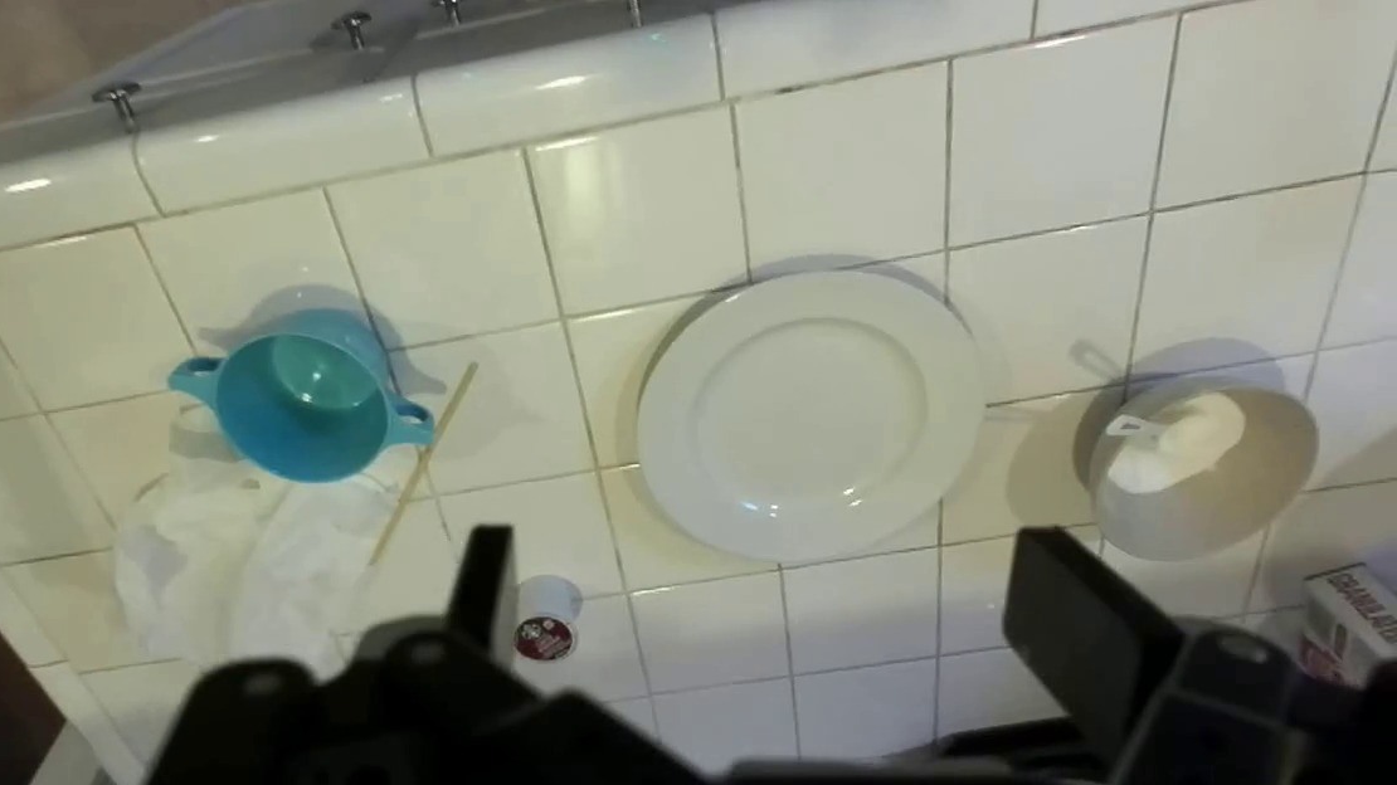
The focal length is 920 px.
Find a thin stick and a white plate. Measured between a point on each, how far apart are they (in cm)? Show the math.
Thin stick: at (422, 467), depth: about 61.2 cm
White plate: at (813, 414), depth: about 58.1 cm
Offset in the image plane: about 25.4 cm
Depth offset = 61.2 - 58.1 = 3.1 cm
Total distance = sqrt(offset in the image plane^2 + depth offset^2) = sqrt(25.4^2 + 3.1^2) = 25.6 cm
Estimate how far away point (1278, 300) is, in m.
0.55
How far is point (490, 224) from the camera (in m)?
0.52
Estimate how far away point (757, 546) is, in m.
0.63
